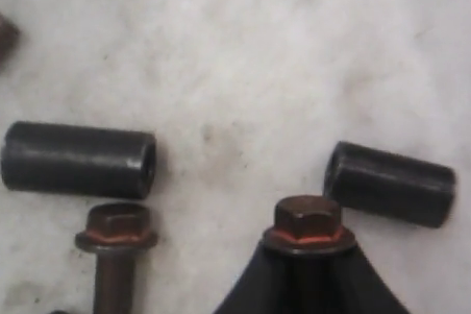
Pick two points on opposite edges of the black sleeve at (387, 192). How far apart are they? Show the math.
Physical size: about 1.7 cm
Opposite edges: (382, 216), (397, 155)
Size in pixels = sqrt((397 - 382)^2 + (216 - 155)^2) = 63 px
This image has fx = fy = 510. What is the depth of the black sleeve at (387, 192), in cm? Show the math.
Depth = focal length * physical size / size in pixels = 510 * 1.7 / 63 = 13.8 cm
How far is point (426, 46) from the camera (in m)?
0.149
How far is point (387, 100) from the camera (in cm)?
14.9
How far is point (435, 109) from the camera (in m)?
0.151
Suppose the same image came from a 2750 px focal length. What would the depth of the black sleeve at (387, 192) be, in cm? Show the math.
Depth = focal length * physical size / size in pixels = 2750 * 1.7 / 63 = 74.2 cm
